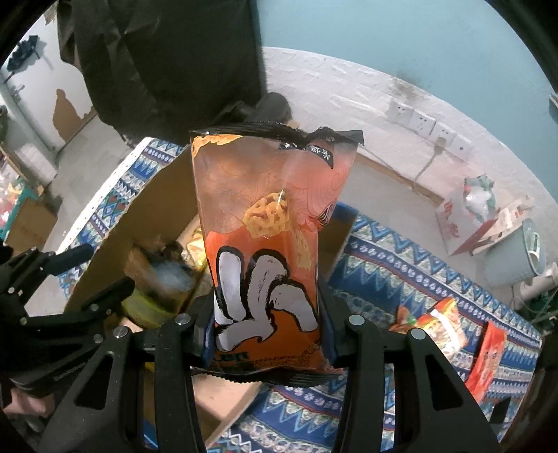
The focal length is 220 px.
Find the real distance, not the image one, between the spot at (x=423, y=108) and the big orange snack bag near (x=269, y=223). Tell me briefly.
Approximately 747 mm.

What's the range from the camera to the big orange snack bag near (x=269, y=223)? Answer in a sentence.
The big orange snack bag near (x=269, y=223) sits about 89 mm away.

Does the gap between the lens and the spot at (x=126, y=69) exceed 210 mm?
yes

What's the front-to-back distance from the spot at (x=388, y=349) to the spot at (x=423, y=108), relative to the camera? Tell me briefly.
Something like 430 mm.

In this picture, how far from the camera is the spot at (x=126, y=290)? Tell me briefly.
Around 138 mm.

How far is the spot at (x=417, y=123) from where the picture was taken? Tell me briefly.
Roughly 550 mm from the viewpoint.

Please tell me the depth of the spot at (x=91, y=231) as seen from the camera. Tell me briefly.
344 mm or so.

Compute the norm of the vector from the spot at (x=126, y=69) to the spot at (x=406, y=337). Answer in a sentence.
My estimate is 654 mm.

